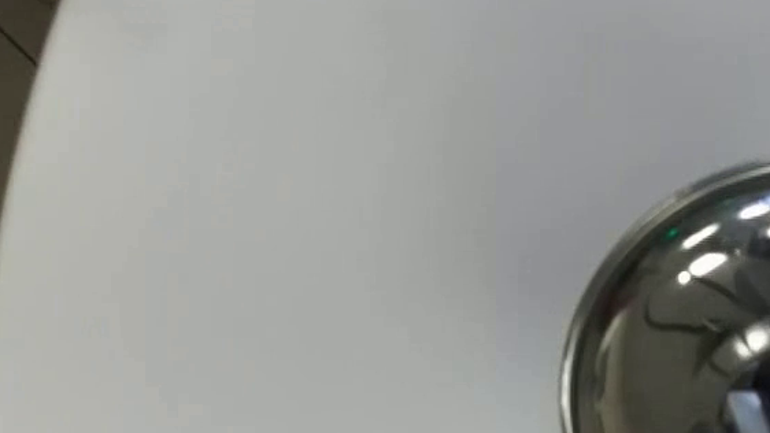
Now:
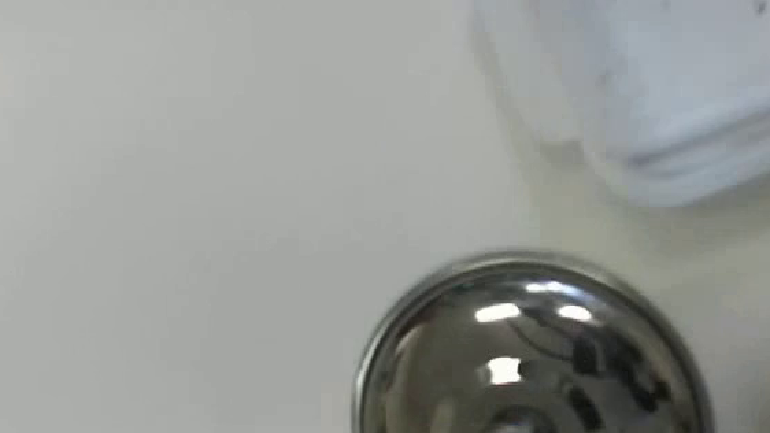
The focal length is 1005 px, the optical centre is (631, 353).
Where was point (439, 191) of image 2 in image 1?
[732, 56]
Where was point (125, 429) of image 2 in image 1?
[439, 394]
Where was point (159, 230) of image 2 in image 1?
[442, 176]
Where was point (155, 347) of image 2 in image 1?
[456, 300]
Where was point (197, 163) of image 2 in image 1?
[471, 94]
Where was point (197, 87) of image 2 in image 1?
[459, 12]
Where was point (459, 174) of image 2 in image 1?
[751, 33]
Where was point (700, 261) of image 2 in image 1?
out of view
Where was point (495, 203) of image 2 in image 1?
out of view
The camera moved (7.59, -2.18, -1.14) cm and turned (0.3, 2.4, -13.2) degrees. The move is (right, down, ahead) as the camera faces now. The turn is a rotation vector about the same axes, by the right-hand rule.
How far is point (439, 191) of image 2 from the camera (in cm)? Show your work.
Match in image 1: (732, 56)
Lens distortion: small
Corrected for the turn = (732, 56) rotated by (-0.3, -2.4, 13.2) degrees = (754, 89)
Disparity in x = 754 - 439 = 315 px
Pixels from centre = 754 - 631 = 123 px
Depth = (focal length × move right - pixels from centre × move ahead) / disparity = (1005 × 7.59 - 123 × (-1.14)) / 315 = (7627.95 - (-140.22)) / 315 = 7768.17 / 315 = 24.7 cm
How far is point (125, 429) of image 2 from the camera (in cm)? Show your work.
Match in image 1: (439, 394)
Lens distortion: small
Corrected for the turn = (439, 394) rotated by (-0.3, -2.4, 13.2) degrees = (390, 349)
Disparity in x = 390 - 125 = 265 px
Pixels from centre = 390 - 631 = -241 px
Depth = (focal length × move right - pixels from centre × move ahead) / disparity = (1005 × 7.59 - (-241) × (-1.14)) / 265 = (7627.95 - 274.74) / 265 = 7353.21 / 265 = 27.7 cm
